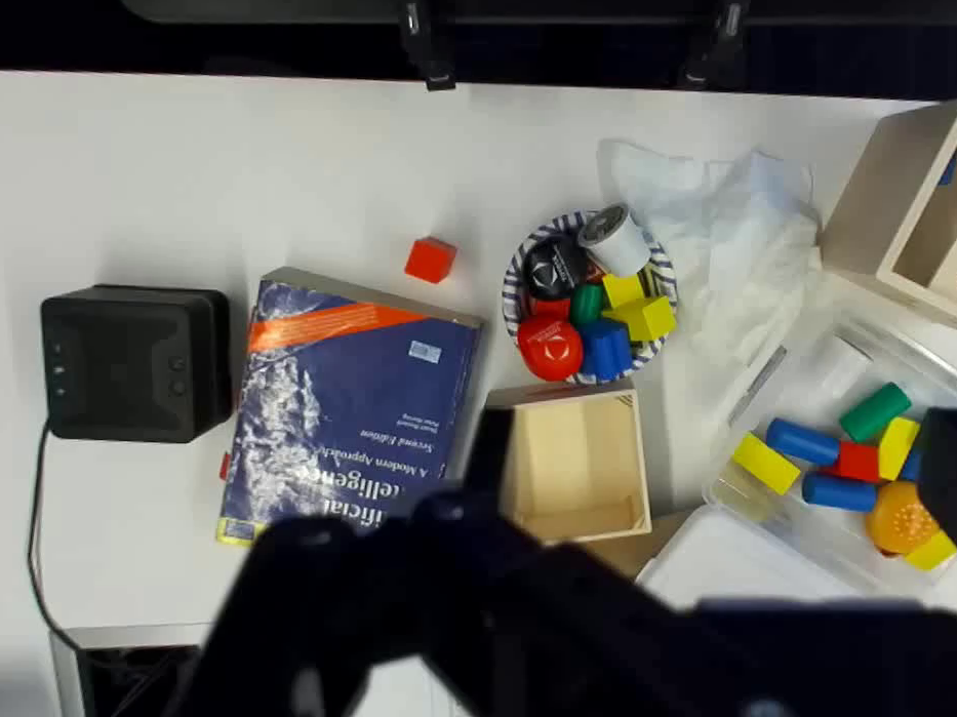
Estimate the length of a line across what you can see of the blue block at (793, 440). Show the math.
Physical span ≈ 6.7 cm
Edge pixels: (766, 432), (838, 455)
Span in pixels = sqrt((838 - 766)^2 + (455 - 432)^2) = 76 px
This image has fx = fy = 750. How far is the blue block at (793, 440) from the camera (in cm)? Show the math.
Depth = focal length * physical span / span in pixels = 750 * 6.7 / 76 = 66.1 cm
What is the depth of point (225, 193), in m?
0.642
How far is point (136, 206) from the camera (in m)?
0.640
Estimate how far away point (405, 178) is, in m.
0.648
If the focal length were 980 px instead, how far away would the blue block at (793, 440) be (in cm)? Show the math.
Depth = focal length * physical span / span in pixels = 980 * 6.7 / 76 = 86.4 cm
